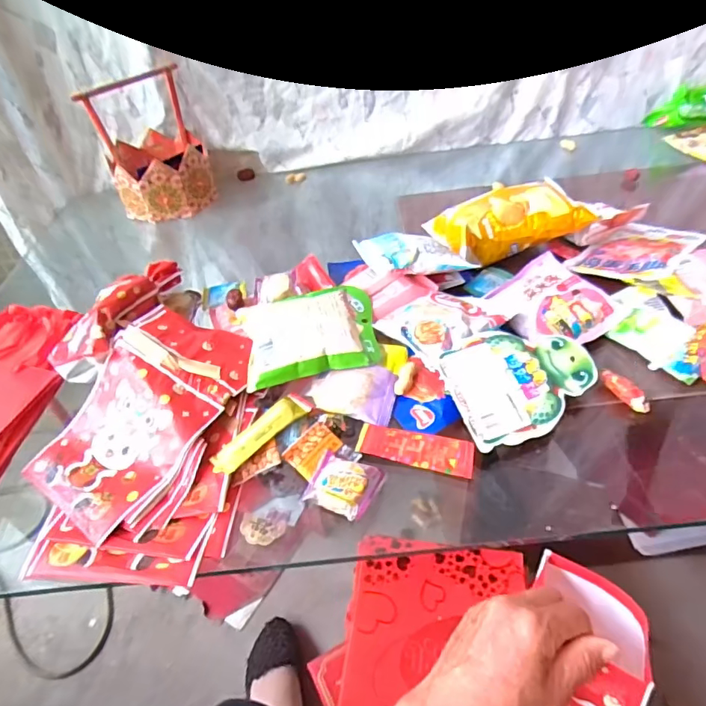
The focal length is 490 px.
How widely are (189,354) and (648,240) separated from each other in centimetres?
61.4

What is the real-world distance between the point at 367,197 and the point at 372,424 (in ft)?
2.19

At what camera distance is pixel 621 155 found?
0.98 meters

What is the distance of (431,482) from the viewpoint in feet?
3.06

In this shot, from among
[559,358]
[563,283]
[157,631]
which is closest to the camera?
[559,358]

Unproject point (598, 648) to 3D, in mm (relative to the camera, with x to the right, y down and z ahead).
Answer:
(159, 192, 317)

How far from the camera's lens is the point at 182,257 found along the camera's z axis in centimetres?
104.9

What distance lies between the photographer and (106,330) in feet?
1.74

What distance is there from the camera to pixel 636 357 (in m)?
0.53

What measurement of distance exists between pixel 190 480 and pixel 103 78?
0.78 m

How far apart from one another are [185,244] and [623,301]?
2.735 feet

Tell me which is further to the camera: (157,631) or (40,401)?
(157,631)

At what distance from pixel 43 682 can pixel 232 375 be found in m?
0.69

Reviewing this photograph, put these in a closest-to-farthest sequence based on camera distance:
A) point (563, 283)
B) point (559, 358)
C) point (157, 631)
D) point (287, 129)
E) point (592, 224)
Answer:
point (559, 358)
point (563, 283)
point (592, 224)
point (157, 631)
point (287, 129)

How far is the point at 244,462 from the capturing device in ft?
1.49

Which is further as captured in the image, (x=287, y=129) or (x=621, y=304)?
(x=287, y=129)

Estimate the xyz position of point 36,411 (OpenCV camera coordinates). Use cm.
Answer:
(-34.4, 6.4, 53.2)

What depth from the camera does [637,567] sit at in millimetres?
911

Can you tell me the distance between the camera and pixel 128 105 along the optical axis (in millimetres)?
896

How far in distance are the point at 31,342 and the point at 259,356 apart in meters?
0.32

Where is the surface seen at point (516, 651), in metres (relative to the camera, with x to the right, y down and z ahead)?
(0.101, 0.184, 0.302)

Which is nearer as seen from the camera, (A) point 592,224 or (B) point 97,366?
(B) point 97,366

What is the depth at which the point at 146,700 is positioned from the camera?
0.76 meters
